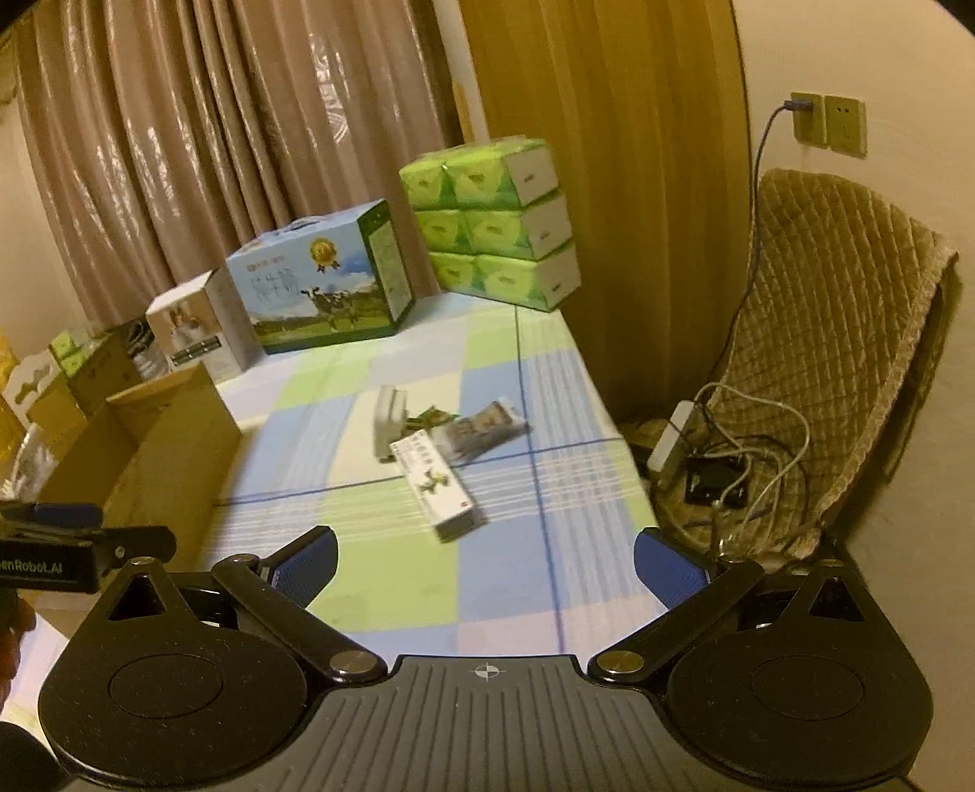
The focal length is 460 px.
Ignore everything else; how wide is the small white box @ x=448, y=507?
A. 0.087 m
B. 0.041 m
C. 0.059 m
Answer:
B
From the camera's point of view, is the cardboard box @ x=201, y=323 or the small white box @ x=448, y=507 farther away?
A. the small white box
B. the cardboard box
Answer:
B
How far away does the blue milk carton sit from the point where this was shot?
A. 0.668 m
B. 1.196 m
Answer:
A
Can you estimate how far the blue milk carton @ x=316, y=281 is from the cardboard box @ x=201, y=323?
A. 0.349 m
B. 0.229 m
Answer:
B
